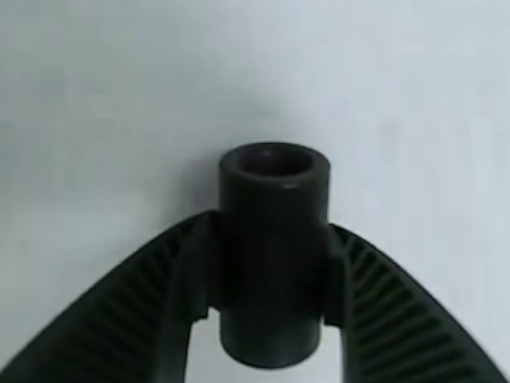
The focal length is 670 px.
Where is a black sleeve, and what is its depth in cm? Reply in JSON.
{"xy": [273, 188], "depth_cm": 11.0}
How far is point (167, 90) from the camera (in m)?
0.12
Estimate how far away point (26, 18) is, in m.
0.12
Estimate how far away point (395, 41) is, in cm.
11.9
